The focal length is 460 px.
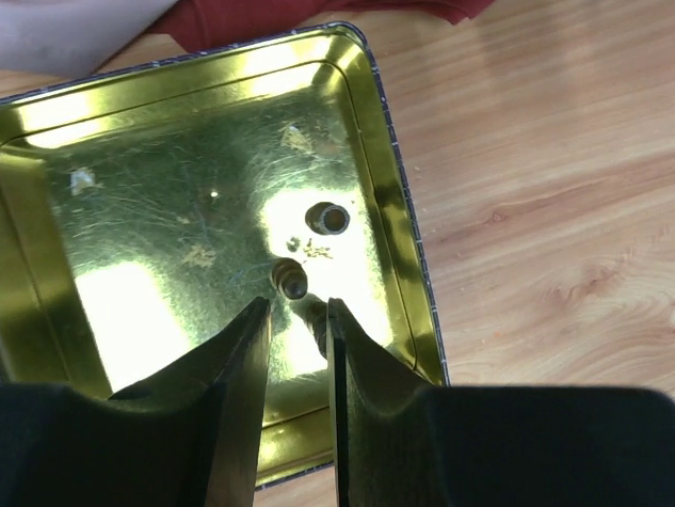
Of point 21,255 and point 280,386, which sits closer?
point 21,255

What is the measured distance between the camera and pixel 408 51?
0.765 feet

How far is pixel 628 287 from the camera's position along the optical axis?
0.886ft

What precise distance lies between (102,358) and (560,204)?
252mm

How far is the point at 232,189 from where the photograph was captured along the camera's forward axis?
0.219 metres

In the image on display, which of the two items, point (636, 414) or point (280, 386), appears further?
point (280, 386)

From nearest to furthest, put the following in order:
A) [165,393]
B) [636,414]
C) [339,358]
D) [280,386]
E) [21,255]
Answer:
[636,414], [165,393], [339,358], [21,255], [280,386]

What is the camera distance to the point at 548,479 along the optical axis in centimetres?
3.0

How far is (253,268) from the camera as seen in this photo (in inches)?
8.87

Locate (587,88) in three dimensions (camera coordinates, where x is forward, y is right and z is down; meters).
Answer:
(0.253, 0.135, -0.090)

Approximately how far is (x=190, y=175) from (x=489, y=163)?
155 millimetres

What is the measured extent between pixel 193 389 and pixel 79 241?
0.167m

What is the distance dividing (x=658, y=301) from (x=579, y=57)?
0.147 metres

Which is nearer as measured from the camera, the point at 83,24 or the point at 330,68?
the point at 83,24

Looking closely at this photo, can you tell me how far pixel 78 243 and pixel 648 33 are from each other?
1.045 feet

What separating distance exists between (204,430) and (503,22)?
25.2 cm

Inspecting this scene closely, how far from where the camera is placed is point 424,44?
234mm

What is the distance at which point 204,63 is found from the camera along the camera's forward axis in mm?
173

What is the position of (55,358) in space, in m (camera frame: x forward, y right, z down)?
(0.201, -0.128, 0.047)

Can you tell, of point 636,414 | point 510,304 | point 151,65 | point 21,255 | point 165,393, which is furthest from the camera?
point 510,304

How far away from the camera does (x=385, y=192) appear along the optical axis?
0.705ft

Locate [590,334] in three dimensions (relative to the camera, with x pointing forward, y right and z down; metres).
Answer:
(0.268, 0.144, 0.046)

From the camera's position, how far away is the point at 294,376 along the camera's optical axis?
0.235 m
